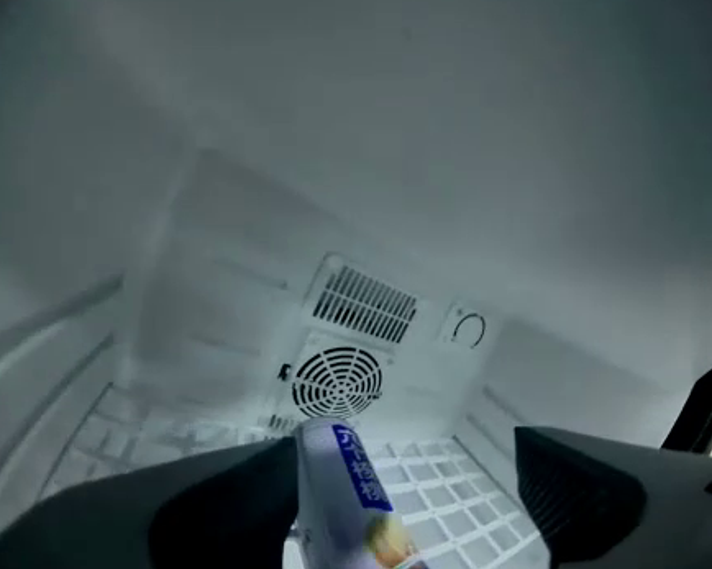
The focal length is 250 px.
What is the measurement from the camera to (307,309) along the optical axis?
21.1 centimetres

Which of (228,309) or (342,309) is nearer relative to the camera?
(228,309)

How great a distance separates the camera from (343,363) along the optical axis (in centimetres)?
22.4

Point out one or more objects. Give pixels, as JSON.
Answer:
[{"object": "blue drink can", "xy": [366, 545]}]

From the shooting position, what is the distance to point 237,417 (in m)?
0.194

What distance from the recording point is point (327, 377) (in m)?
0.221

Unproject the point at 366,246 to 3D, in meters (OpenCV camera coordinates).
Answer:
(0.009, -0.033, 0.214)

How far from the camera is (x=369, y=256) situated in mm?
217

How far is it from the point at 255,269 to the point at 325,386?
0.119 metres

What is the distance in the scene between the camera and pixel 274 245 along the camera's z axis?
0.191 metres

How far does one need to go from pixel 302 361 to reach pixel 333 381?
0.119ft

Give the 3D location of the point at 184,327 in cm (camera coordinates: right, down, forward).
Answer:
(-13.0, 2.9, 17.3)

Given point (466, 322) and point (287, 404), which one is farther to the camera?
point (466, 322)

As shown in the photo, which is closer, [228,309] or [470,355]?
[228,309]

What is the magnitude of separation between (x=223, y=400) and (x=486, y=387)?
0.287 metres

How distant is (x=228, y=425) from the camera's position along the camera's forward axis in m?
0.190

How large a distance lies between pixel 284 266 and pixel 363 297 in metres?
0.073

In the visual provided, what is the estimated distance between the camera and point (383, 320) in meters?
0.234
